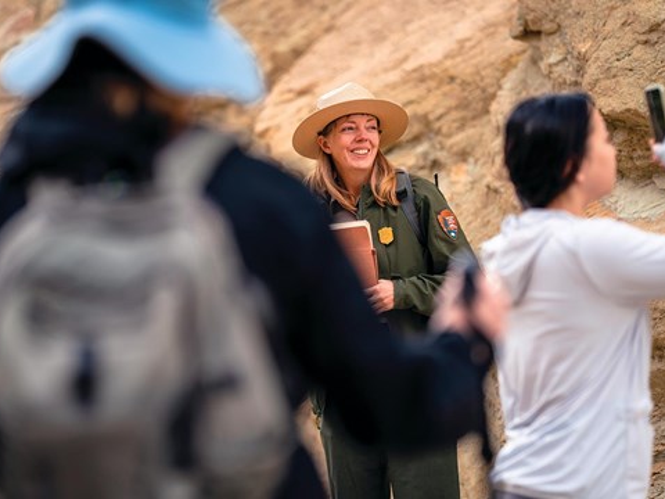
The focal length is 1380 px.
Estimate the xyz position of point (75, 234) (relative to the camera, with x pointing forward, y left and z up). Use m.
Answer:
(1.92, 0.36, 0.02)

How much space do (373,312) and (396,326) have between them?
3.01 meters

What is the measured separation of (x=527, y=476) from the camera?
3.15 metres

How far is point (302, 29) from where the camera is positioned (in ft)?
32.6

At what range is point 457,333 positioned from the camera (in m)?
2.26

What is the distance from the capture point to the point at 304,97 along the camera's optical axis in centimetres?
859

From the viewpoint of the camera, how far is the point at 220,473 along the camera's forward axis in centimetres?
196

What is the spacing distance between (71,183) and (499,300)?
2.52ft

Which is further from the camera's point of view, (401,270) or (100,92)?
(401,270)

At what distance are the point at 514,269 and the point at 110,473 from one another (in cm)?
149

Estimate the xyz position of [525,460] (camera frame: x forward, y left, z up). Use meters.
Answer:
(3.17, -0.44, -0.48)

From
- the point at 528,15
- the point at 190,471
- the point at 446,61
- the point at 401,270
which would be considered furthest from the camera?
the point at 446,61

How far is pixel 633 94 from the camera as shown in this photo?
5.80 meters

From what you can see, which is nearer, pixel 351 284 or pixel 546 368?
pixel 351 284

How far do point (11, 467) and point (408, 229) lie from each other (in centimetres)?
346

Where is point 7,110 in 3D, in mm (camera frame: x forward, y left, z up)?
(12070, 2864, 1228)

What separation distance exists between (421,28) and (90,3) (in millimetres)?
6642

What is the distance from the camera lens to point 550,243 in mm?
3108

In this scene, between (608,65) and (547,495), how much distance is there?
3.17 m

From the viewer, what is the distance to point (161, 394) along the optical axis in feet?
6.16

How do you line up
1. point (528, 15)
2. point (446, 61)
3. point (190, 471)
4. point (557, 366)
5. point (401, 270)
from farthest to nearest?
point (446, 61) → point (528, 15) → point (401, 270) → point (557, 366) → point (190, 471)

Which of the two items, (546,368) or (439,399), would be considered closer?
(439,399)

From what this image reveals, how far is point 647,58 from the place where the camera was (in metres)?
5.79
